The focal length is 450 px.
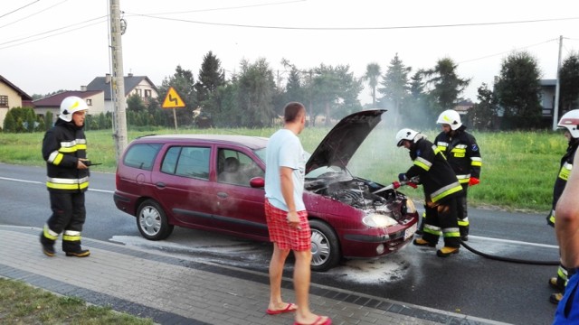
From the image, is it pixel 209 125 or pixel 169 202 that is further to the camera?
pixel 209 125

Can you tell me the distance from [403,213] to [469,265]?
1.03 meters

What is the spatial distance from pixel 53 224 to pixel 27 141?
2881 centimetres

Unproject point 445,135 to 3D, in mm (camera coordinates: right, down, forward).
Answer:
(2353, -402, 6801)

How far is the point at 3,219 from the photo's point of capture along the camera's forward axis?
8.42 metres

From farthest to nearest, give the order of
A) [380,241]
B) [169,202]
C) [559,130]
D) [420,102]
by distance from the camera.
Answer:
[420,102] > [559,130] > [169,202] > [380,241]

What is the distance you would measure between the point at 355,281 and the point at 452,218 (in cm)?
172

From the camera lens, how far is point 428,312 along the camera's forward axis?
4.16 meters

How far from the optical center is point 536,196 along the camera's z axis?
9.73m

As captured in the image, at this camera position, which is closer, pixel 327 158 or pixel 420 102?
pixel 327 158

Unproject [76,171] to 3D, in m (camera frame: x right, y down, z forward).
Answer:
(-2.72, 0.12, 5.77)

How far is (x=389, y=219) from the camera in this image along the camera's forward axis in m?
5.29

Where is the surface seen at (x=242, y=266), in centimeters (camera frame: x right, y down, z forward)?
(-59, 130, 562)

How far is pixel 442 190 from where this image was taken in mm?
5898

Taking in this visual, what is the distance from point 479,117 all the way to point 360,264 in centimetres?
3429

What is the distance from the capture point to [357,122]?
565cm

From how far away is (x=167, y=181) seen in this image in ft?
21.3

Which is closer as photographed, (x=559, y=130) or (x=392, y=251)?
(x=392, y=251)

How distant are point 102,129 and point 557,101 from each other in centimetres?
4734

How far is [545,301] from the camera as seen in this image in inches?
177

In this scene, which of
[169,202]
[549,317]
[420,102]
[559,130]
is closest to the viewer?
[549,317]

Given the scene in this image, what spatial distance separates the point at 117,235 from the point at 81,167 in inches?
74.4

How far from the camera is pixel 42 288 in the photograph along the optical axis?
4.63m
